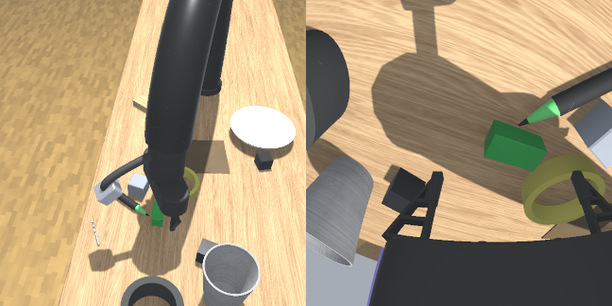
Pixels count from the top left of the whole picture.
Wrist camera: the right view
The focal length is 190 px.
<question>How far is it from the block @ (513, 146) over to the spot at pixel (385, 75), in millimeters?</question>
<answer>114 mm</answer>
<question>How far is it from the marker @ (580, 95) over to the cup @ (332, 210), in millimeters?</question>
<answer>225 mm</answer>
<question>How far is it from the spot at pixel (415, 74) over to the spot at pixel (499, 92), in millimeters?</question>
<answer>65 mm</answer>
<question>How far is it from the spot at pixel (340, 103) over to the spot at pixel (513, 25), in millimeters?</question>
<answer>148 mm</answer>
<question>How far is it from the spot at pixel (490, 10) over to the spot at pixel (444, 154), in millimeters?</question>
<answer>127 mm</answer>
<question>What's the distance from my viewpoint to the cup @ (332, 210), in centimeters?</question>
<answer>14.2 cm</answer>
